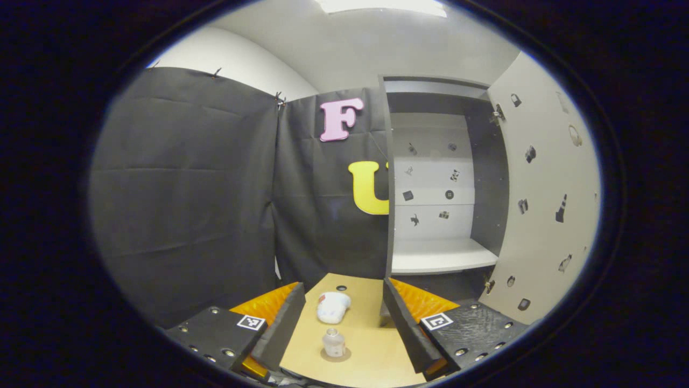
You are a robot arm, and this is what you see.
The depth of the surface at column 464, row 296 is 41.9 centimeters.
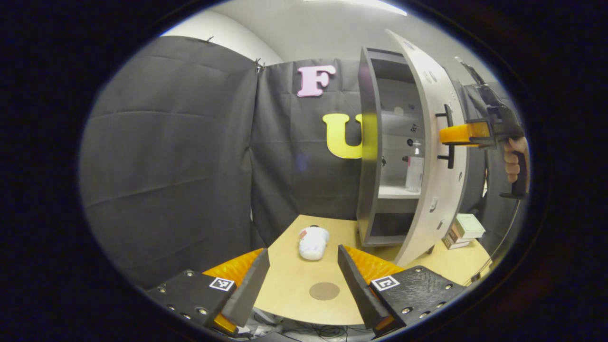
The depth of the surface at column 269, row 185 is 100.2 centimeters.
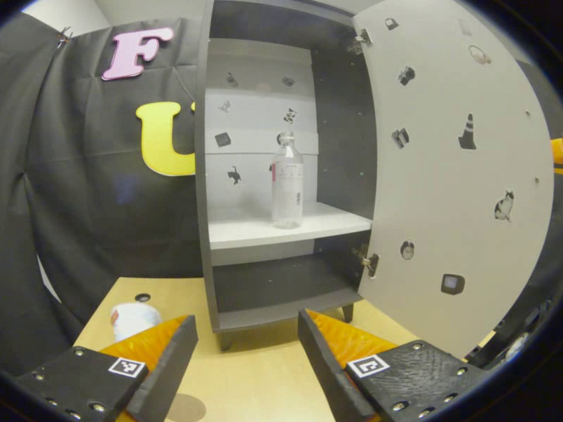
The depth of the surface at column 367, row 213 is 51.6 centimeters.
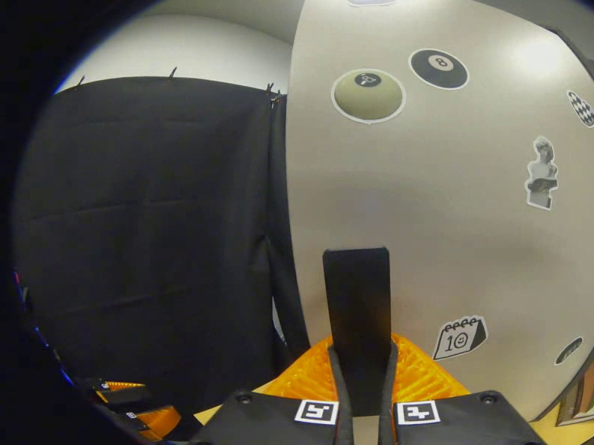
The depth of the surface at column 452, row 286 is 11.1 centimeters.
